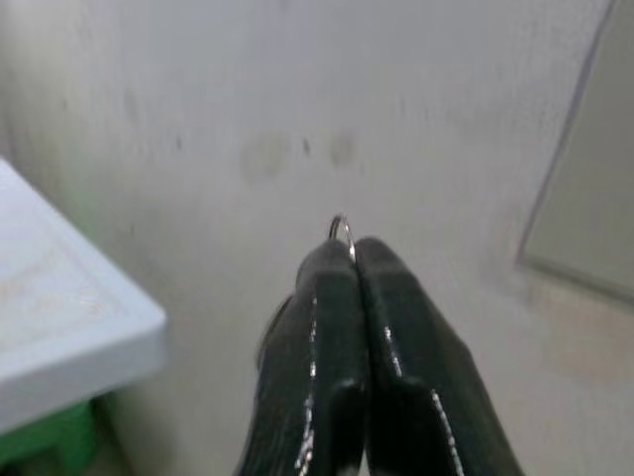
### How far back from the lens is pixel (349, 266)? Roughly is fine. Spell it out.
eight centimetres

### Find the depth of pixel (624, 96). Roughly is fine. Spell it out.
twenty-two centimetres

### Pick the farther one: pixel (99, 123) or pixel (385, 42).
pixel (99, 123)

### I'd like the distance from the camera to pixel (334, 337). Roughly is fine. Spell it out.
six centimetres

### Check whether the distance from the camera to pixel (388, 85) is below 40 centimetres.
yes

